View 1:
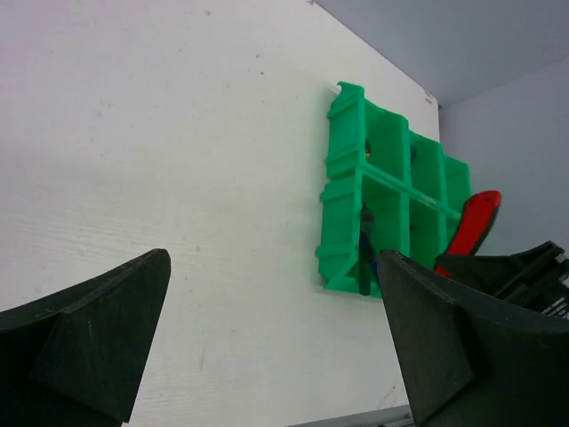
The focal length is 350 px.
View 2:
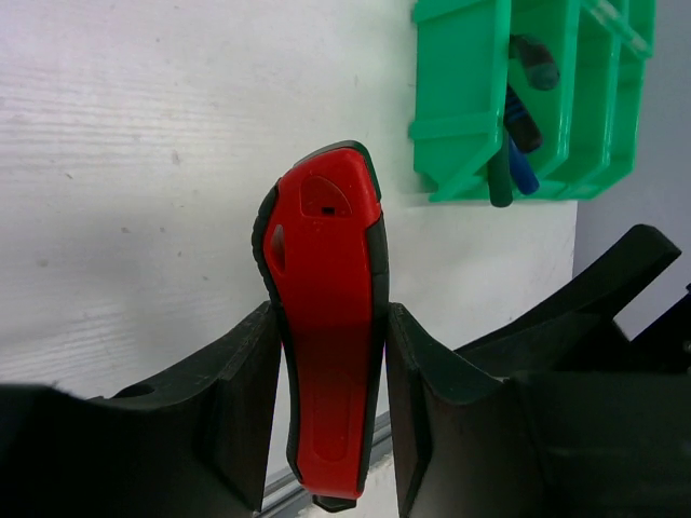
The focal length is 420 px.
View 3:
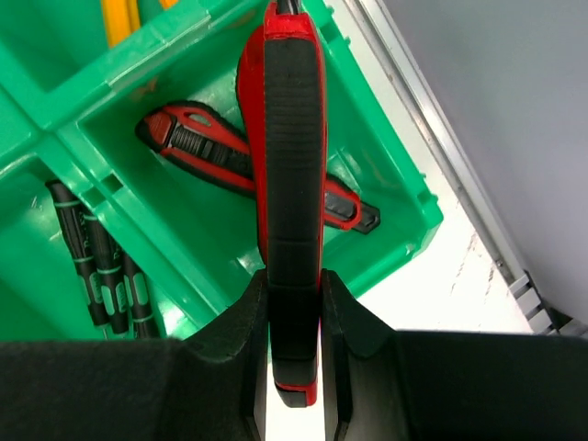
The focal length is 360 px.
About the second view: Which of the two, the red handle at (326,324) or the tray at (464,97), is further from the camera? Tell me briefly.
The tray, it's more distant.
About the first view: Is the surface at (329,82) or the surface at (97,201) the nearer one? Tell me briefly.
Should be the surface at (97,201).
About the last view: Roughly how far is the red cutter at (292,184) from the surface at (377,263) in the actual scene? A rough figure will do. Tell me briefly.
Somewhere around 131 millimeters.
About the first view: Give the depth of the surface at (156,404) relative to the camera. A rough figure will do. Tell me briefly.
About 350 millimeters from the camera.
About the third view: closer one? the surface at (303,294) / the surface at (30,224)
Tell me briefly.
The surface at (303,294) is in front.
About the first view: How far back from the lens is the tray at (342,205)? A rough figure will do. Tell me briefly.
About 512 millimeters.
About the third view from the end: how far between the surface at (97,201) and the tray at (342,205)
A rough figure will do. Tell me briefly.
I'd say 319 millimeters.
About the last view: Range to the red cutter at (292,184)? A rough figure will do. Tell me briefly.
Approximately 104 millimeters.
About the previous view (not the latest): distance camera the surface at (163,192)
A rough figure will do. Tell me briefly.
211 millimeters, roughly.
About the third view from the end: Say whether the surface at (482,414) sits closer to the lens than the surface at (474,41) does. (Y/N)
Y
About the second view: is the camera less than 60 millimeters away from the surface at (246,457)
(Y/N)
N
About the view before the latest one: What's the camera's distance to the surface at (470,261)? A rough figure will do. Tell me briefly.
Maybe 438 millimeters.
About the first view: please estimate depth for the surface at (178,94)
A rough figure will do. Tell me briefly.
It's 420 millimeters away.
